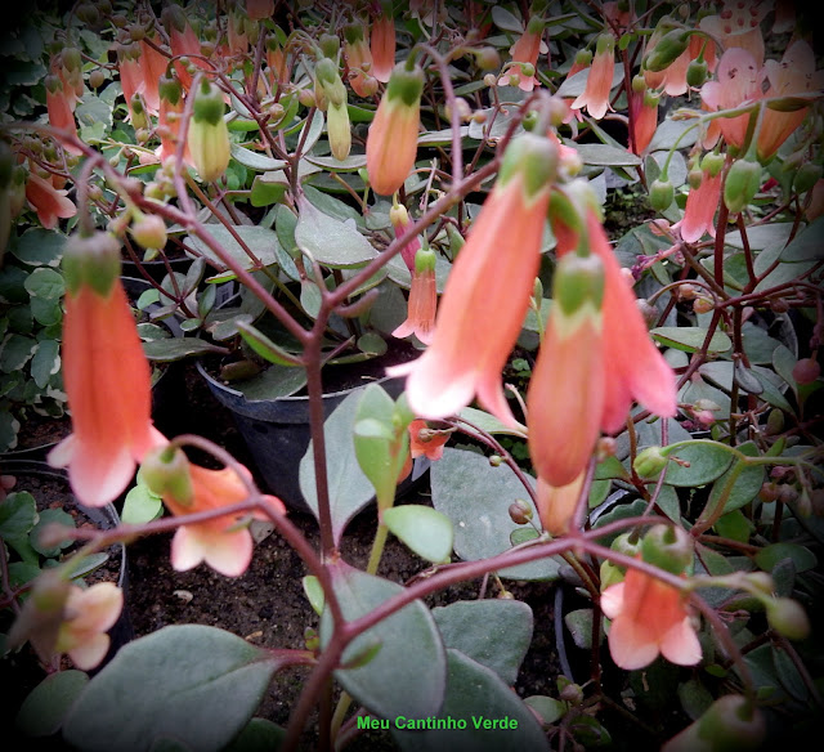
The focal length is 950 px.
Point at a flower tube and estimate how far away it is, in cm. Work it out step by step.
Location: (487, 291)
Edge pixels: (440, 417), (541, 137)
Size in the image = sqrt((541 - 440)^2 + (417 - 137)^2) = 298 px
Actual size ≈ 3.2 cm
Depth = focal length * actual size / size in the image = 950 * 3.2 / 298 = 10.2 cm
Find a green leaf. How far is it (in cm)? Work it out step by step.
Location: (475, 715)
Edge pixels: (394, 719), (534, 717)
Size in the image = sqrt((534 - 394)^2 + (719 - 717)^2) = 140 px
Actual size ≈ 1.8 cm
Depth = focal length * actual size / size in the image = 950 * 1.8 / 140 = 12.2 cm
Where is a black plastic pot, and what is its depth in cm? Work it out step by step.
Location: (287, 434)
Edge pixels: (197, 370), (424, 470)
Size in the image = sqrt((424 - 197)^2 + (470 - 370)^2) = 248 px
Actual size ≈ 5.7 cm
Depth = focal length * actual size / size in the image = 950 * 5.7 / 248 = 21.8 cm
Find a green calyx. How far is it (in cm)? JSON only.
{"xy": [531, 162], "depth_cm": 9.8}
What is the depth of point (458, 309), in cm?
10.1
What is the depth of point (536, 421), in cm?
10.0
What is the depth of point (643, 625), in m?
0.118
